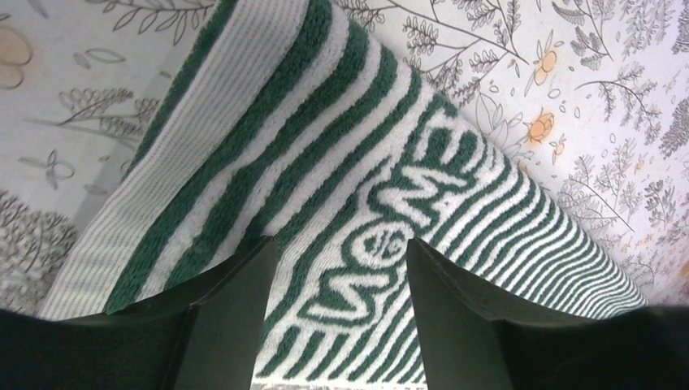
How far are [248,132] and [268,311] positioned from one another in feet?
0.29

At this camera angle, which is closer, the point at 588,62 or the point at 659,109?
the point at 588,62

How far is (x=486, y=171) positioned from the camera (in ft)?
0.61

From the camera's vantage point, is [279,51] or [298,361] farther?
[298,361]

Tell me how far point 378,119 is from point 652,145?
0.869 ft

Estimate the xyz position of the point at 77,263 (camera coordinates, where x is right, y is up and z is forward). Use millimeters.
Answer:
(-91, -22, 117)

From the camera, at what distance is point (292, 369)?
191 mm

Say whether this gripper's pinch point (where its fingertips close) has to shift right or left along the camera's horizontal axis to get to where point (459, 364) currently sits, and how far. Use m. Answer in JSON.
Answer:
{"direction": "right", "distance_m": 0.029}

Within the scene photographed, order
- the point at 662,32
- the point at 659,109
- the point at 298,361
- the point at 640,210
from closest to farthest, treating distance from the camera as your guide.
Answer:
the point at 298,361
the point at 662,32
the point at 659,109
the point at 640,210

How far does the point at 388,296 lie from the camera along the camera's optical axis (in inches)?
7.88

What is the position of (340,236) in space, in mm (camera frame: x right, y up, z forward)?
(-3, -18, 167)

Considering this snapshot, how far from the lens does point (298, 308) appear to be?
6.87 inches

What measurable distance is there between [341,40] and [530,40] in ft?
0.36

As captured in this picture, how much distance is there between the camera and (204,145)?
0.12 meters

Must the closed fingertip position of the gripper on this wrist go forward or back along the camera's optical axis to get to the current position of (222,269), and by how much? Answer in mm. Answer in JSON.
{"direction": "back", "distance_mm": 45}

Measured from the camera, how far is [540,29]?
0.17m

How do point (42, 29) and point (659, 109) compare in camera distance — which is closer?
point (42, 29)

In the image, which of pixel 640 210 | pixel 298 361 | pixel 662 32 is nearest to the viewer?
pixel 298 361

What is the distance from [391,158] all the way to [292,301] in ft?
0.28

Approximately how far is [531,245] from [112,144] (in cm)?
25.1

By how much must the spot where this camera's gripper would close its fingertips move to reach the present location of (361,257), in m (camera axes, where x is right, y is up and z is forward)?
(0.010, -0.011, 0.028)

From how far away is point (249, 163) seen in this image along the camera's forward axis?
0.433ft

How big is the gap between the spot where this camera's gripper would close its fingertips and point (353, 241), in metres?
0.02

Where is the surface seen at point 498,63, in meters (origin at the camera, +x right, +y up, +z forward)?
(0.074, 0.066, 0.170)

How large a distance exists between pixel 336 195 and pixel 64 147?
0.322ft

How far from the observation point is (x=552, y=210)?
0.762 ft

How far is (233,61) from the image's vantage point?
0.11 m
